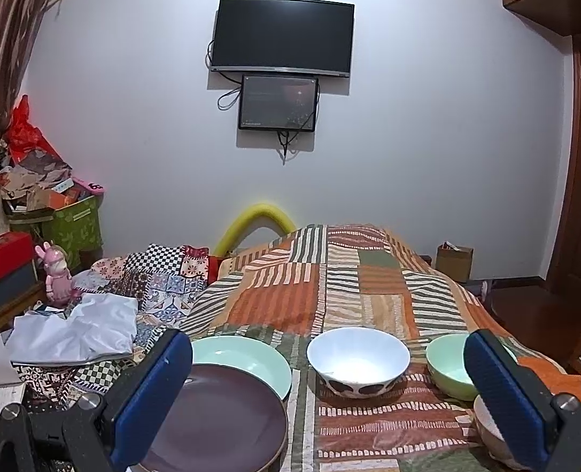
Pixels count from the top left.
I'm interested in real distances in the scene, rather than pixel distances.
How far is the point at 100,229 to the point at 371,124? 1.73 m
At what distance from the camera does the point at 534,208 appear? 1.91 m
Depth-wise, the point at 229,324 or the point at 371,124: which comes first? the point at 229,324
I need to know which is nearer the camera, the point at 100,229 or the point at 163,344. the point at 163,344
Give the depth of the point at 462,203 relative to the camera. 1.87 m
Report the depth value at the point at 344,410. 0.37 m
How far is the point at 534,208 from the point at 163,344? 2.56 m
